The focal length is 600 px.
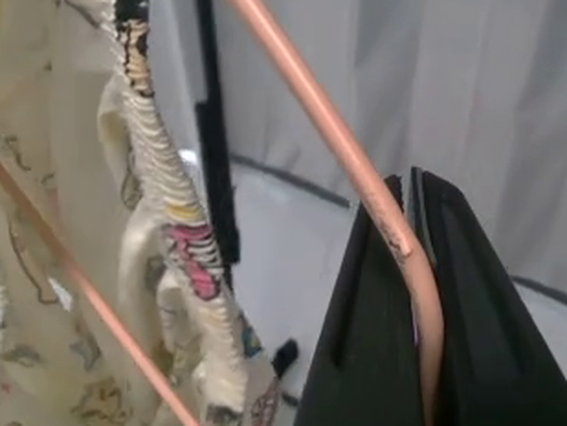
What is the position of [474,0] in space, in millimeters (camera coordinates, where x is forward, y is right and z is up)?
(1202, 397, 442)

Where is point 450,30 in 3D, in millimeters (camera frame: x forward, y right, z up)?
(1271, 365, 400)

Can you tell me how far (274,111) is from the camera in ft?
5.672

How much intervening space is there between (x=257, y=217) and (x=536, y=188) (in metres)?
0.764

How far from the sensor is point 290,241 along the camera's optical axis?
5.377ft

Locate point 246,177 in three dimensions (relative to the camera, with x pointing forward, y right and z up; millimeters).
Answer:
(1843, -107, 108)

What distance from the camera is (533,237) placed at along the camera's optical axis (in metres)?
1.401

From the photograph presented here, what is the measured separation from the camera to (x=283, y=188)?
1798 millimetres

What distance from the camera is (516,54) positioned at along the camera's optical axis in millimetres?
1201

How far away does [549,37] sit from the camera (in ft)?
3.743

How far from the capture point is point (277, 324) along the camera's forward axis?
143.0cm

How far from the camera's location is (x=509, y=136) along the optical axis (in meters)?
1.304

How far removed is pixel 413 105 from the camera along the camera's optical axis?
4.703 feet
